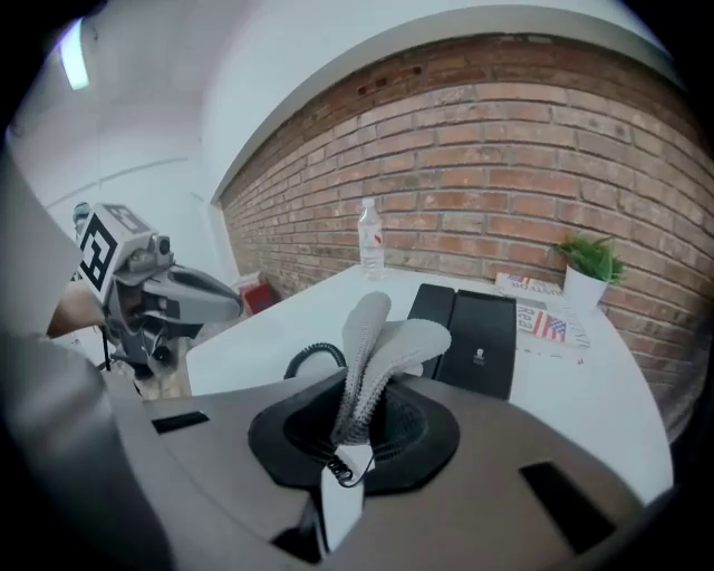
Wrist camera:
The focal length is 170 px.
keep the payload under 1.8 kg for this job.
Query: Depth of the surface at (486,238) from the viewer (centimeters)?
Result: 36.9 cm
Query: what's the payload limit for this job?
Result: the payload has to stay under 1.8 kg.
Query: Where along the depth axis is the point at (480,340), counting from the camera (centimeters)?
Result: 14.3 cm
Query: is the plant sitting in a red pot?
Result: no, the plant's pot is white.
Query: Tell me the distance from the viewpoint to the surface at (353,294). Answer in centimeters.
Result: 43.6 cm
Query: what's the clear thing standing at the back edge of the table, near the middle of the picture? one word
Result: bottle
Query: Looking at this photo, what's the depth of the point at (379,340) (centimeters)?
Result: 10.3 cm
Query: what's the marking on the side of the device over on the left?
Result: it has a blocky black and white square marker on it.
